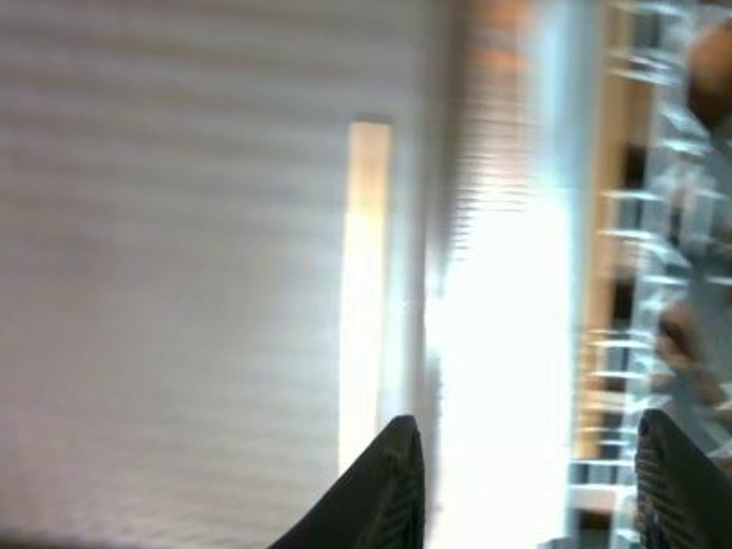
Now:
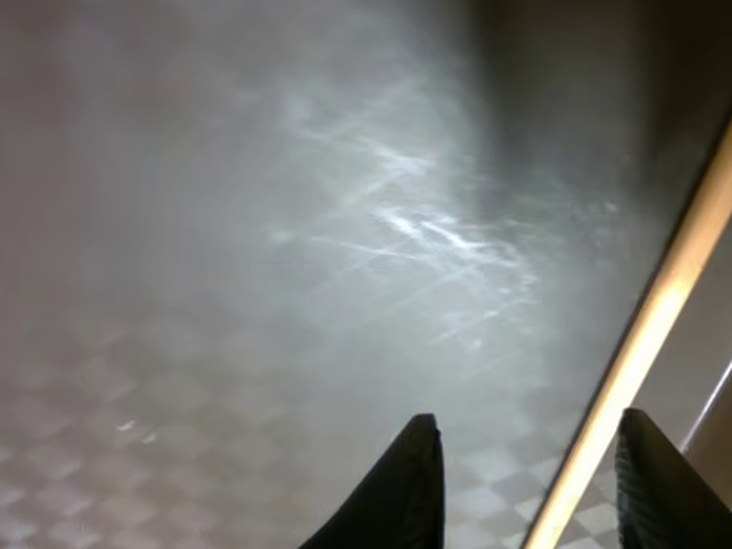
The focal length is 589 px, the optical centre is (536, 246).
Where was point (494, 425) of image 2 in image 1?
[310, 417]
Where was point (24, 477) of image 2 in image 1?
[91, 463]
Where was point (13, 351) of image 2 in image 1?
[86, 392]
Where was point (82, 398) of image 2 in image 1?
[116, 415]
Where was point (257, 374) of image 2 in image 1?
[194, 396]
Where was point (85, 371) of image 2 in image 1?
[117, 400]
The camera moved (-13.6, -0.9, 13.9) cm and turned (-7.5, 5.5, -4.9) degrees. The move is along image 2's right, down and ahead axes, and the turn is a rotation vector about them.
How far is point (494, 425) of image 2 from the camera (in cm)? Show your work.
Same point in image 1: (310, 417)
Lens distortion: small
With the camera's turn undone = (310, 417) rotated by (7.5, -5.5, 4.9) degrees = (239, 319)
Parallax in x = 239 - 494 = -255 px
Pixels from centre = 239 - 536 = -297 px
Depth = (focal length * move right - pixels from centre * move ahead) / parallax = (589 * (-13.6) - (-297) * 13.9) / (-255) = (-8010.4 - (-4128.3)) / (-255) = -3882.1 / (-255) = 15.2 cm
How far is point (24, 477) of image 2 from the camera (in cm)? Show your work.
Same point in image 1: (91, 463)
Lens distortion: small
With the camera's turn undone = (91, 463) rotated by (7.5, -5.5, 4.9) degrees = (-1, 351)
Parallax in y = 351 - 477 = -126 px
Pixels from centre = 351 - 246 = 105 px
Depth = (focal length * move down - pixels from centre * move ahead) / parallax = (589 * (-0.9) - 105 * 13.9) / (-126) = (-530.1 - 1459.5) / (-126) = -1989.6 / (-126) = 15.8 cm
